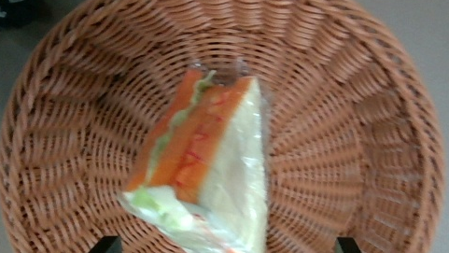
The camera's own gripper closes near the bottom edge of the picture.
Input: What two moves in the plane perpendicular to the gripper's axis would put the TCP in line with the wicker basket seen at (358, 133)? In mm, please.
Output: 89 mm to the right and 29 mm up
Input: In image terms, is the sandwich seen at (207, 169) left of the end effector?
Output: yes
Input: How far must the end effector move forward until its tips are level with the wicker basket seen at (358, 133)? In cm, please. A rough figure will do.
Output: about 12 cm
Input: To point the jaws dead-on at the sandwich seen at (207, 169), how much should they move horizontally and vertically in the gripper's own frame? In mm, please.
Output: 11 mm to the left and 33 mm up
